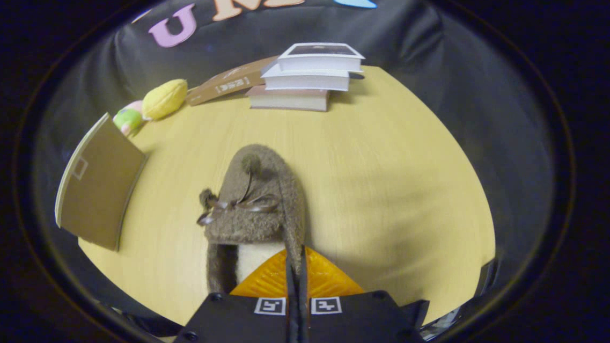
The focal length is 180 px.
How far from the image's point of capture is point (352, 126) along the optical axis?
0.969ft

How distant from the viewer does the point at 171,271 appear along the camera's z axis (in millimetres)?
163

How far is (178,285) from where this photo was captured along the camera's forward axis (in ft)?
0.494

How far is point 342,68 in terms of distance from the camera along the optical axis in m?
0.290

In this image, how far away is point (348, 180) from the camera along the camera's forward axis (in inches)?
9.35

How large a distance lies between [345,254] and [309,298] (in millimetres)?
120

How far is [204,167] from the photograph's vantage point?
272 millimetres

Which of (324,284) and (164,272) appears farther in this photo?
(164,272)

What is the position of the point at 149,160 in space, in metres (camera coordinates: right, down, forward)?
(-0.383, -0.041, 0.309)

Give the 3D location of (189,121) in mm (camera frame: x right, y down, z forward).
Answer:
(-294, -154, 366)

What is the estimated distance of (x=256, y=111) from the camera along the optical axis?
342 mm

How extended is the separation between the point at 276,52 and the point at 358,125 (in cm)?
59.0

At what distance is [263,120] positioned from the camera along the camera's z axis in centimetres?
32.3

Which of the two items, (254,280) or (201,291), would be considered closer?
(254,280)

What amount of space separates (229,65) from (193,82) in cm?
22.7

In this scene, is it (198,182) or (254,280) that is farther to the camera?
(198,182)

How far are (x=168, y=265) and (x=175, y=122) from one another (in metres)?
0.418
